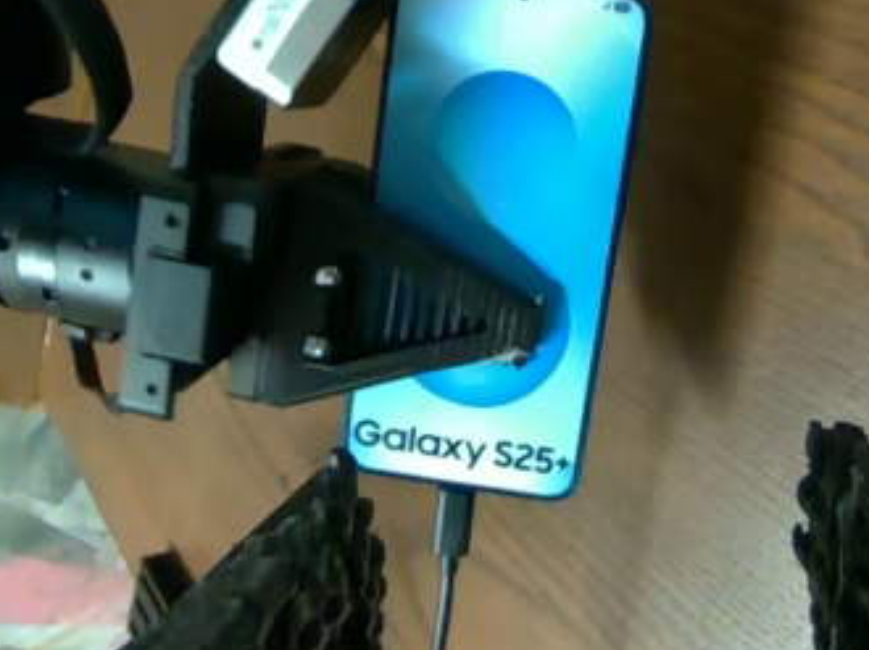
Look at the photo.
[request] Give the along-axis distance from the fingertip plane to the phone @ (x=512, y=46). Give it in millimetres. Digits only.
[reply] 166
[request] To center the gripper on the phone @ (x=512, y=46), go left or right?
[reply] left
